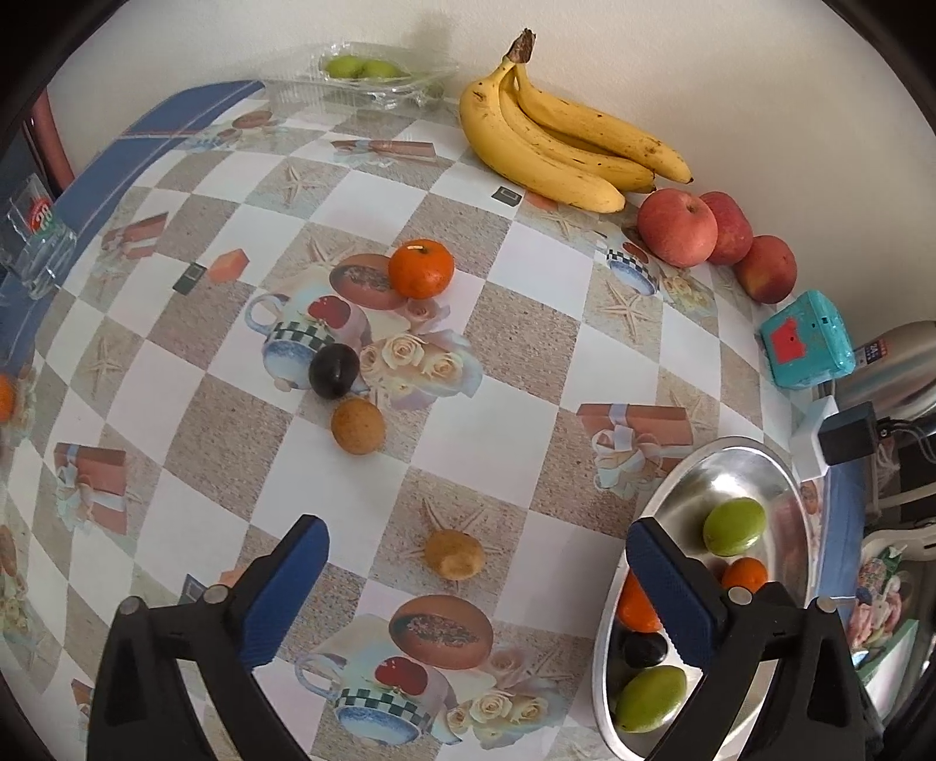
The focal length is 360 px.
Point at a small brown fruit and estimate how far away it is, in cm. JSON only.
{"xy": [454, 555], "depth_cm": 14.4}
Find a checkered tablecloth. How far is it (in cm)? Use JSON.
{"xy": [497, 433], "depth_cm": 18.8}
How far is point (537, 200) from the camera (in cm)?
25.0
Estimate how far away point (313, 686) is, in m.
0.127
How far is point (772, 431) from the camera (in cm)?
24.2
